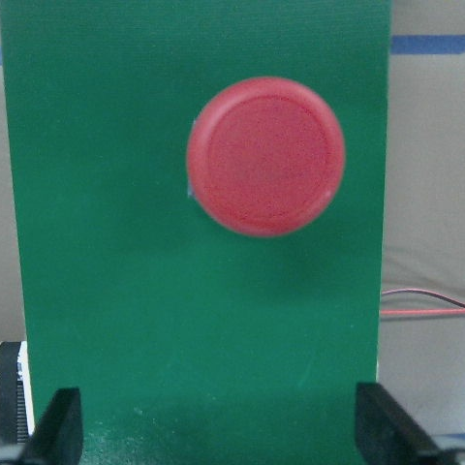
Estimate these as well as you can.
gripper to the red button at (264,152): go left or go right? right
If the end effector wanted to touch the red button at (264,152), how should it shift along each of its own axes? right 1.9 cm, up 8.6 cm, forward 1.6 cm
